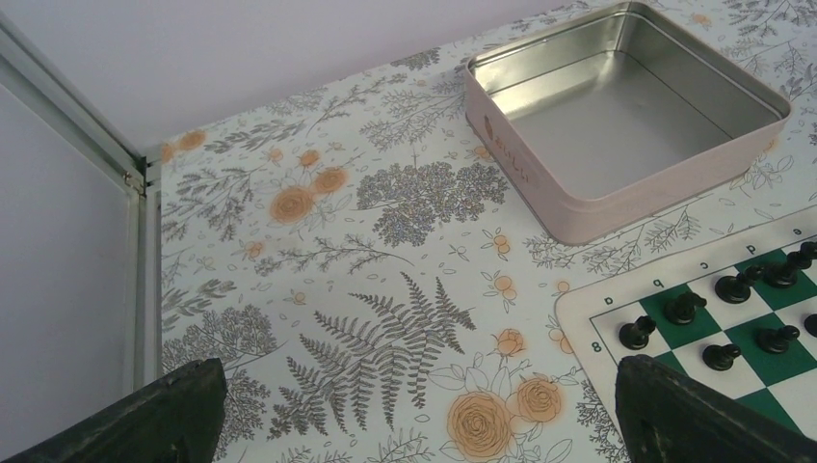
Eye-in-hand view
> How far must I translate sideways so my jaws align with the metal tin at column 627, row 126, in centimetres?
Right: 19.0 centimetres.
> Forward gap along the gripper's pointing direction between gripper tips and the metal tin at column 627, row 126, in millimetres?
~309 millimetres.
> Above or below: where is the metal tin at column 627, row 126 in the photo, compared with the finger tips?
Above.
